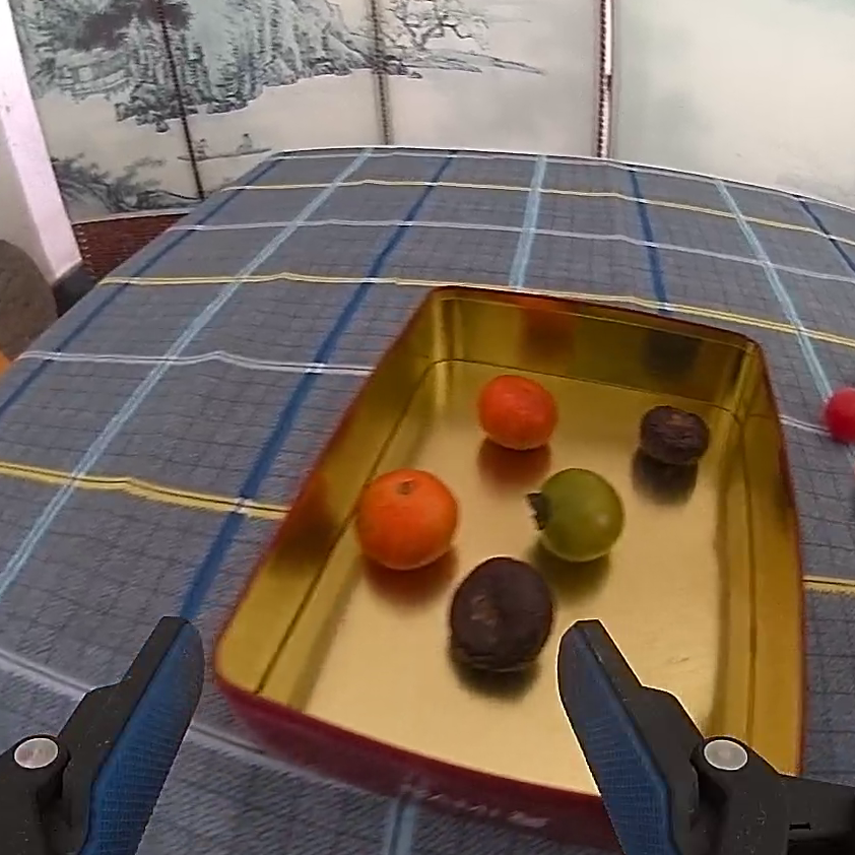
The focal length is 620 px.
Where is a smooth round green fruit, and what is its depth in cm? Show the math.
Pixel: (575, 510)
Edges: (564, 469), (592, 558)
Size in the image = √((592 - 564)² + (558 - 469)²) = 93 px
Physical size ≈ 3.6 cm
Depth = focal length · physical size / size in the image = 620 · 3.6 / 93 = 24.0 cm
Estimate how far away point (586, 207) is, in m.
0.518
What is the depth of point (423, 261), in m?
0.450
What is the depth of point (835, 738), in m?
0.169
